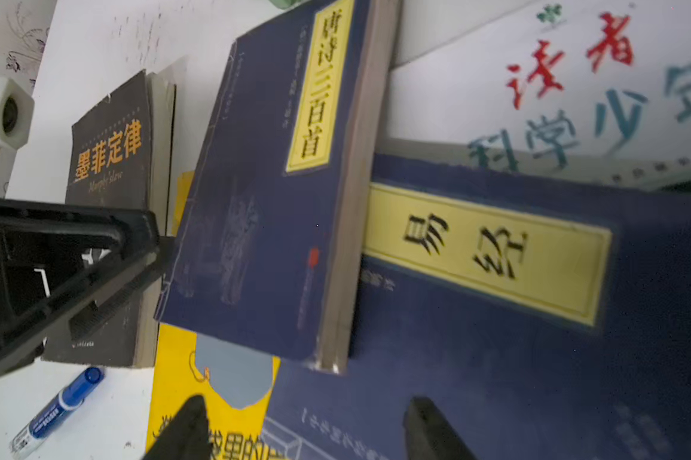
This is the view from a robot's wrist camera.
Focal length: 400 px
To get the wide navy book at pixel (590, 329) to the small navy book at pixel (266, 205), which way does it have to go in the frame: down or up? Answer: up
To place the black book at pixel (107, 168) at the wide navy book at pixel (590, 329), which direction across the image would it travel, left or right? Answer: right
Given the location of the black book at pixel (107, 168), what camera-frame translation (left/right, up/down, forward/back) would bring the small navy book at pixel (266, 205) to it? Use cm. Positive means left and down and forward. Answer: [15.1, -2.4, 14.8]
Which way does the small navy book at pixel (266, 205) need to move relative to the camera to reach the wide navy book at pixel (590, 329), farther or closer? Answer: closer
